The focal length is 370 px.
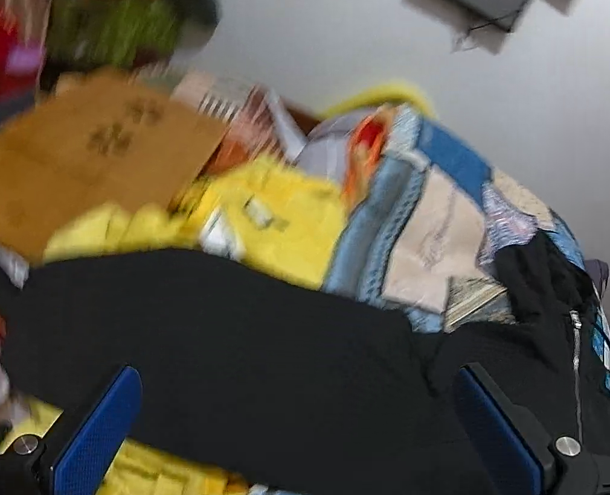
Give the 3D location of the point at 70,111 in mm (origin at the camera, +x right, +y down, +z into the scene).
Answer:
(-404, -242, 516)

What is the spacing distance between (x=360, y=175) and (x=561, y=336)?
0.40 m

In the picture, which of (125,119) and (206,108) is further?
(206,108)

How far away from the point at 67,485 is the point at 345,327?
305 millimetres

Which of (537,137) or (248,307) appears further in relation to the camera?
(537,137)

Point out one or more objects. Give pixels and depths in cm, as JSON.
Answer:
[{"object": "brown cardboard box", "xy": [77, 162], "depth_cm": 45.2}]

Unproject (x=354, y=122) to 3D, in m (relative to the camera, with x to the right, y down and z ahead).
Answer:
(0.095, -0.240, 0.678)

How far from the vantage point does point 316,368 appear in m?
0.31

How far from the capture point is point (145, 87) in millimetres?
680

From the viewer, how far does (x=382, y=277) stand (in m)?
0.50

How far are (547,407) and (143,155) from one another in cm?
66.5

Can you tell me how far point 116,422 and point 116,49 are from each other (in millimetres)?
1352

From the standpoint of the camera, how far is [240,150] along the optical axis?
2.704 ft

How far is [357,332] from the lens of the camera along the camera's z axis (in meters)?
0.35

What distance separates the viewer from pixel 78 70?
1098 mm

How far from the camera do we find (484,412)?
0.09 metres

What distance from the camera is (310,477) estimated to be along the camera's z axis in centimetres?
23.7

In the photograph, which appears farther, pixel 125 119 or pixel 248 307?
pixel 125 119
